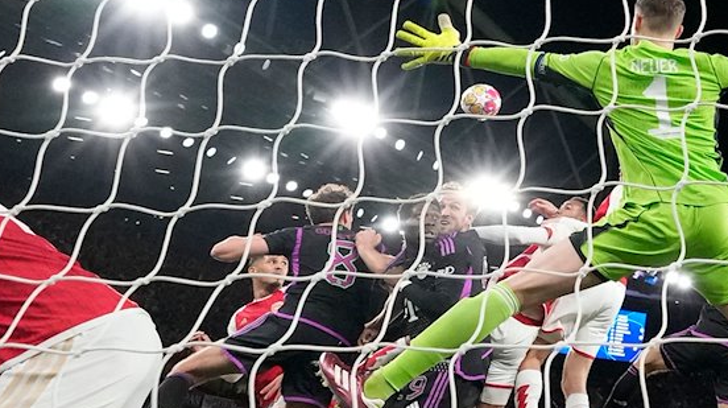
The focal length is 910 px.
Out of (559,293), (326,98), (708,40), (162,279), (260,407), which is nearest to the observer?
(162,279)

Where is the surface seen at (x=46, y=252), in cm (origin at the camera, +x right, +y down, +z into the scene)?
(-79, 12, 237)

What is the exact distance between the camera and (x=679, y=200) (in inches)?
114

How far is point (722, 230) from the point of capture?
290cm

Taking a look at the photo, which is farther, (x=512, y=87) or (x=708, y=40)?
(x=512, y=87)

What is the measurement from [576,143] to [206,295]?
681cm

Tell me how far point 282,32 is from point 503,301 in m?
8.01

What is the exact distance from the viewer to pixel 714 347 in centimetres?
446

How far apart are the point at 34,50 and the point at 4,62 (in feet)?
30.7

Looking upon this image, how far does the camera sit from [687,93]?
305cm

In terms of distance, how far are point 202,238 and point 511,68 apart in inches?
520

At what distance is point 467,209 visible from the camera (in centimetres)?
443

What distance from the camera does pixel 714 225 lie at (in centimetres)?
289

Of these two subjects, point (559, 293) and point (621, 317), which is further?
point (621, 317)

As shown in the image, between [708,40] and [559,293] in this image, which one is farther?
[708,40]

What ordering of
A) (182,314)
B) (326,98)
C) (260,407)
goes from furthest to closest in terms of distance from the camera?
(182,314) → (326,98) → (260,407)

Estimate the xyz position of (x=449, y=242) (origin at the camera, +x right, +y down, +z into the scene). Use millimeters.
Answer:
(401, 179, 4268)

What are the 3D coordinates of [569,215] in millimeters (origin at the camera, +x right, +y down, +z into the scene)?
(1134, 66, 4975)

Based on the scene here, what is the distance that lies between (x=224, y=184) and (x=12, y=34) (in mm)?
4200

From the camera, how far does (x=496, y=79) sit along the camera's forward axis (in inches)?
463

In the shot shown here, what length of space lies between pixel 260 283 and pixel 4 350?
3062 millimetres

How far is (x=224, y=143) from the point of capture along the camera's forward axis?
1374cm

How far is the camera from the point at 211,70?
1192cm
